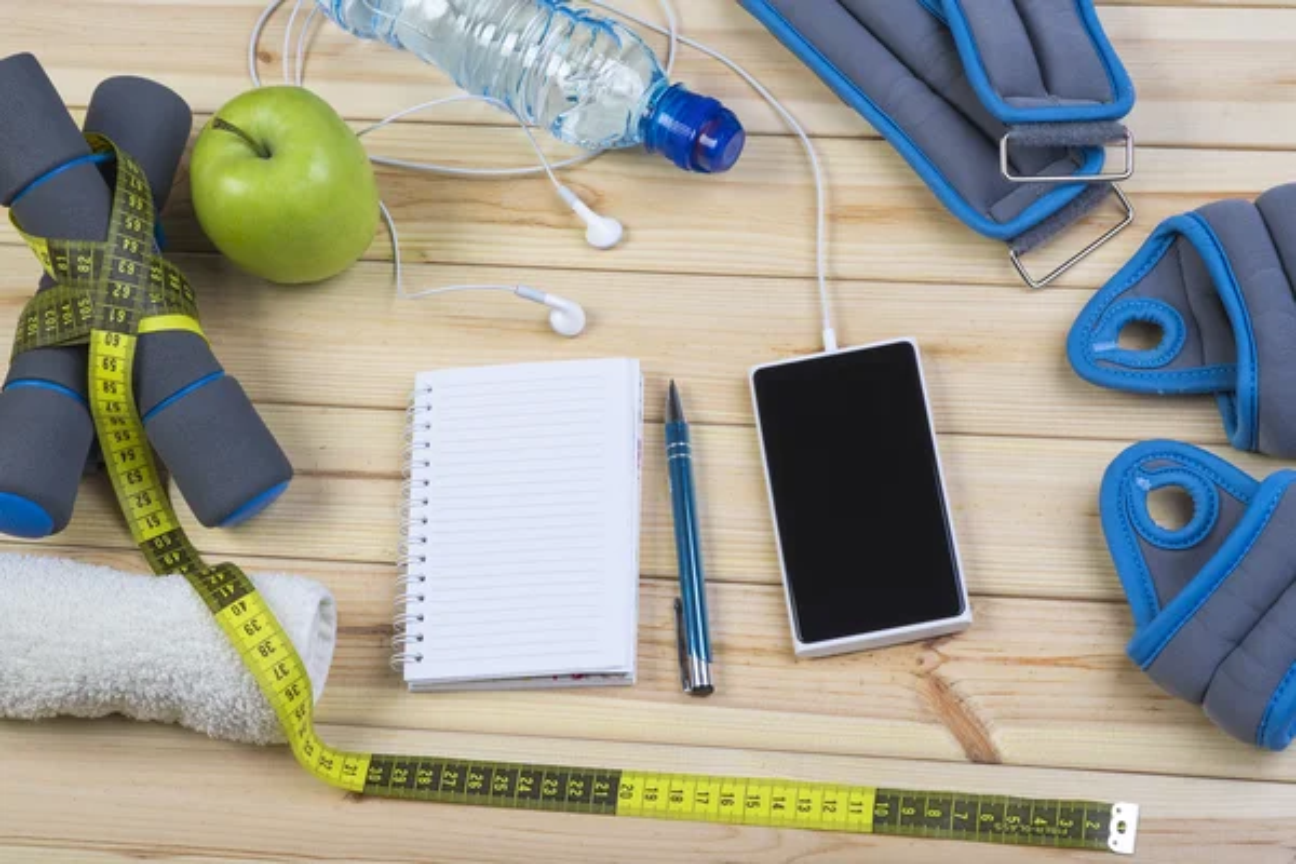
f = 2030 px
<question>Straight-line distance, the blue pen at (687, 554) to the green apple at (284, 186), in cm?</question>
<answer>23</answer>
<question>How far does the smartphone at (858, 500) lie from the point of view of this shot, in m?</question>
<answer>0.85</answer>
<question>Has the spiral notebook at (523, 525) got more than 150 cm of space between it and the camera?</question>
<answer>no</answer>
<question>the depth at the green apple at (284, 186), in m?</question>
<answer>0.86</answer>
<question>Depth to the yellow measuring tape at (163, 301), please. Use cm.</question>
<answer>87</answer>
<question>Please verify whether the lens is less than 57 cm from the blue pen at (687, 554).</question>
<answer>no</answer>
